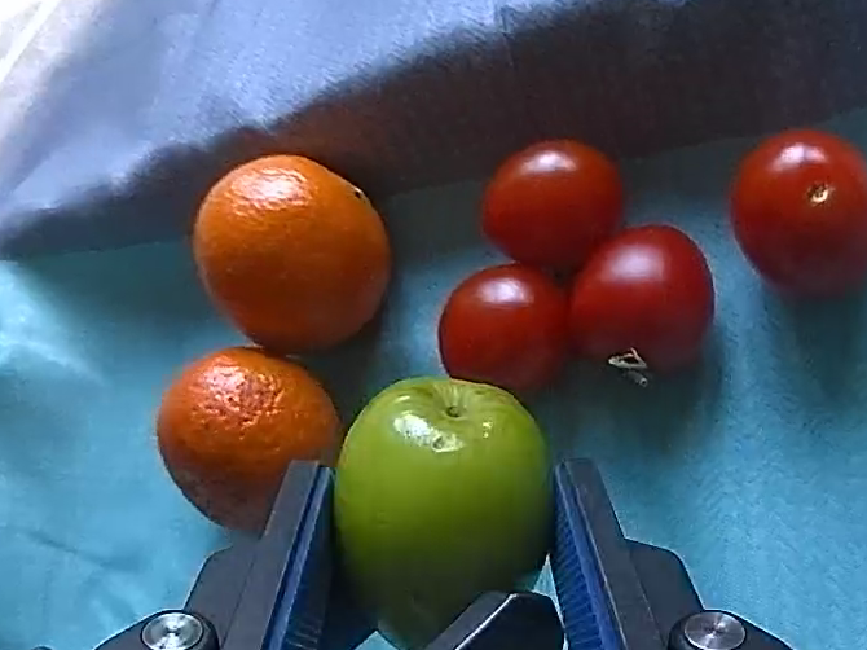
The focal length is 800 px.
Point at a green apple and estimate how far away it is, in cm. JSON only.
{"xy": [440, 468], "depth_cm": 10.5}
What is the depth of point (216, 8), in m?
0.245
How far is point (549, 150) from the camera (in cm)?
15.7
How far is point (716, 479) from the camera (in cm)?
14.2
